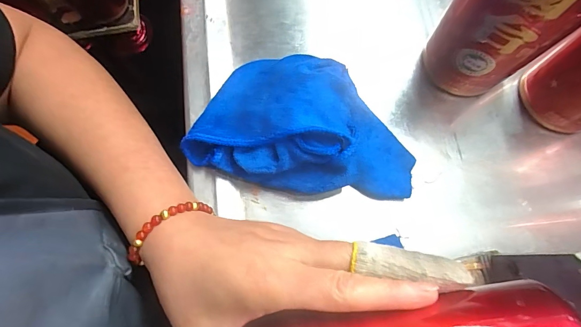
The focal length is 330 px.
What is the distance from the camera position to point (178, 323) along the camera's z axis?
182 millimetres

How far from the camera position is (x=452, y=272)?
0.171 meters

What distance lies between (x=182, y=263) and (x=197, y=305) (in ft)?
0.079

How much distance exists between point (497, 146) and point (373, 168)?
0.263 meters

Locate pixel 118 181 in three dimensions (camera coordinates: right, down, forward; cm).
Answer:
(-11.5, 1.2, 22.3)

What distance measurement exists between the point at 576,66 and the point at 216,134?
0.275 metres

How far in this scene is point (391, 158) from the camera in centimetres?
27.9

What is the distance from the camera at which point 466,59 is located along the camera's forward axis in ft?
0.839

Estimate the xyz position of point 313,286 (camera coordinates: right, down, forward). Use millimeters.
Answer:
(12, 62, 168)

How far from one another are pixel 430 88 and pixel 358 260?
203mm

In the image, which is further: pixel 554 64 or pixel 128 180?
pixel 554 64

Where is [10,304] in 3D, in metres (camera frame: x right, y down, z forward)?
(-0.124, 0.062, 0.147)

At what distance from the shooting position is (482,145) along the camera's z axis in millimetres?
445

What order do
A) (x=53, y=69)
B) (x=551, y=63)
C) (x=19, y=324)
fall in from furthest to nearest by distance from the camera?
(x=551, y=63), (x=53, y=69), (x=19, y=324)

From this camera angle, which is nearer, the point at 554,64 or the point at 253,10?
the point at 554,64

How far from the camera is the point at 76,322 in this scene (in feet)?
0.554

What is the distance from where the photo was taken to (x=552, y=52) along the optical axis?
27.8cm

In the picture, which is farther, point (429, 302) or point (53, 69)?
point (53, 69)

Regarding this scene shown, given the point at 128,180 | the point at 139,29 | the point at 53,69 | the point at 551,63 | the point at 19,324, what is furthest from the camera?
the point at 139,29

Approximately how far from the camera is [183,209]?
0.219 metres

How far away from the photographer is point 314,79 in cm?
24.9

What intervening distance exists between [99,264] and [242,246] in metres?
0.086

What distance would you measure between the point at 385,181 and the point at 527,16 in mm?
143
